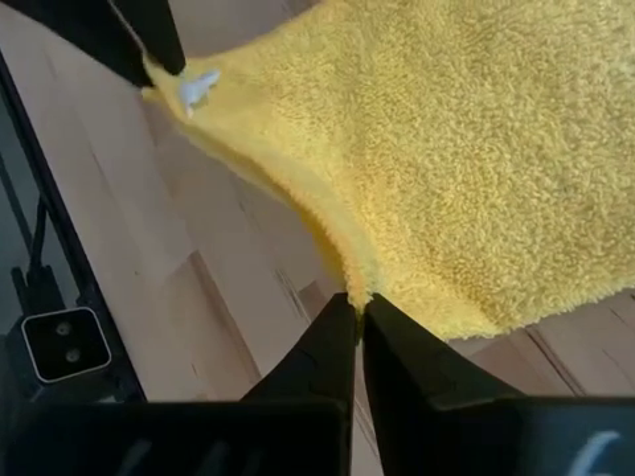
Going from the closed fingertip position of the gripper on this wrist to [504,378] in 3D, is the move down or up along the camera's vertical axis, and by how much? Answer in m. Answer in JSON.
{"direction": "down", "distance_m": 0.035}

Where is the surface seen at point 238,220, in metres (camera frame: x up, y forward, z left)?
(0.009, 0.229, 0.042)

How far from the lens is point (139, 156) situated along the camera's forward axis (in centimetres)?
26.9

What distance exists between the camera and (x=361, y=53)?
0.18 metres

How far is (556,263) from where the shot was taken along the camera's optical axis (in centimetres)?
14.9

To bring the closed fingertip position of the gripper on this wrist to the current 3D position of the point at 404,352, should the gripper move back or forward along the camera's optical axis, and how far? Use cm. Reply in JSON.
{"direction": "back", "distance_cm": 3.6}

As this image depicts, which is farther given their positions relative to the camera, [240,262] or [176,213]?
[176,213]

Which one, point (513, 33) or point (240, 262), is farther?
point (240, 262)

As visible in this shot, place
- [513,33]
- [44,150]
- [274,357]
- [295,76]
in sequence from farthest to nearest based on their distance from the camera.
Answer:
[44,150] > [274,357] > [295,76] > [513,33]

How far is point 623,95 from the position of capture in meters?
0.14

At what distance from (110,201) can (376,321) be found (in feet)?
0.83

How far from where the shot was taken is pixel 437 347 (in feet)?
0.25

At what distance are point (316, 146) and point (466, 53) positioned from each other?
2.72 inches

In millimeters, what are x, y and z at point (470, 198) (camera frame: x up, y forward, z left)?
(15, 163, -58)

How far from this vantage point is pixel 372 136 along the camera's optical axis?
0.586 feet

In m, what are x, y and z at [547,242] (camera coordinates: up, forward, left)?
(-0.002, 0.150, -0.081)

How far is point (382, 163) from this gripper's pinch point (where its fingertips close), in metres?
0.09

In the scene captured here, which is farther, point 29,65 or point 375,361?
point 29,65

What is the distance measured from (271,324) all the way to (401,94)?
0.13 metres

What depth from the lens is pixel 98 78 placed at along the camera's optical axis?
0.949ft

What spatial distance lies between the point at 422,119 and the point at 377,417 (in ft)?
0.40

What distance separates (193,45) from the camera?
24.3 cm

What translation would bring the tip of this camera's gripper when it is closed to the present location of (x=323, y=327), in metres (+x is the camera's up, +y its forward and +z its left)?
(0.002, -0.025, 0.010)

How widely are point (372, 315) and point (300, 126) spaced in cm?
12.1

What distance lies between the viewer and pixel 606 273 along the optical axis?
143 millimetres

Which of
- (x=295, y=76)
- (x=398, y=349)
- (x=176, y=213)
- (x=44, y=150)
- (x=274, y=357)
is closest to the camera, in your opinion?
(x=398, y=349)

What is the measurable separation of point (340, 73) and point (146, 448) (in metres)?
0.17
